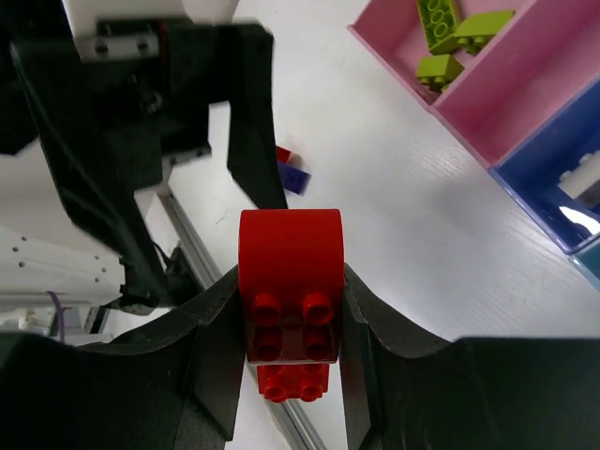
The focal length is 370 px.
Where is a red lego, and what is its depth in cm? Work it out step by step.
Position in the image: (305, 382)
Edge pixels: (258, 384), (327, 382)
Span in pixels = sqrt((327 - 258)^2 + (384 - 382)^2) = 69 px
True span ≈ 2.7 cm
Depth = focal length * true span / span in pixels = 370 * 2.7 / 69 = 14.5 cm
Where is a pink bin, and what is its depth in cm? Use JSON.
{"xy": [511, 86], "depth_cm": 30.8}
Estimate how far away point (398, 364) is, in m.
0.043
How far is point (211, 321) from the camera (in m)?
0.086
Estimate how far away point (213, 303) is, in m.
0.098
